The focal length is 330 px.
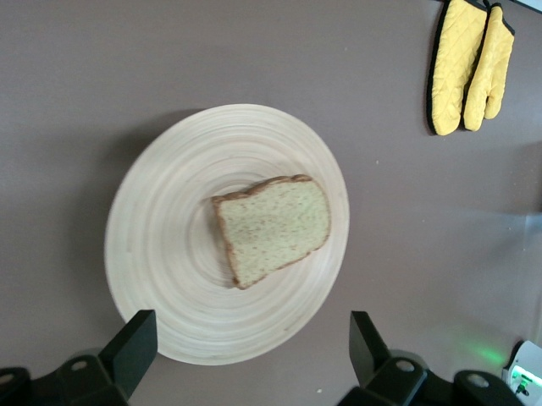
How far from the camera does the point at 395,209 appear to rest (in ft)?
1.89

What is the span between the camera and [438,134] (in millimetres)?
588

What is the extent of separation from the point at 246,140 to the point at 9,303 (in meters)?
0.27

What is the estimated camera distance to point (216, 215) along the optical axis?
1.213 ft

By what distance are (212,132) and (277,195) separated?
10.7 cm

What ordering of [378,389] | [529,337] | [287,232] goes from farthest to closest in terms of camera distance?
[529,337] → [287,232] → [378,389]

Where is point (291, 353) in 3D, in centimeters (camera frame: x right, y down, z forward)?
(2.7, 22.5, 49.9)

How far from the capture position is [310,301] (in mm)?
447

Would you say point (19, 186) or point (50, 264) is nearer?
point (19, 186)

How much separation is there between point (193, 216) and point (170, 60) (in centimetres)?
16.5

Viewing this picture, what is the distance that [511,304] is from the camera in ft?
3.16

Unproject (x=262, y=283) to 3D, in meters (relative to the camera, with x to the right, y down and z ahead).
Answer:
(-0.014, 0.100, 0.425)

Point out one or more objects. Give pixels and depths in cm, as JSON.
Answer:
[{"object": "bread", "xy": [273, 227], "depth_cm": 39.8}, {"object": "plate", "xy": [169, 255], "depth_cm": 35.2}]

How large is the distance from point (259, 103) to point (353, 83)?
0.16 m

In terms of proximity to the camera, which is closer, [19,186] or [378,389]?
[378,389]

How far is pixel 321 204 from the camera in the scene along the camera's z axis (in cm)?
41.8

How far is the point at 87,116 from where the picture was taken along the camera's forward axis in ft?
0.99

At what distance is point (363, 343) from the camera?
0.12 metres
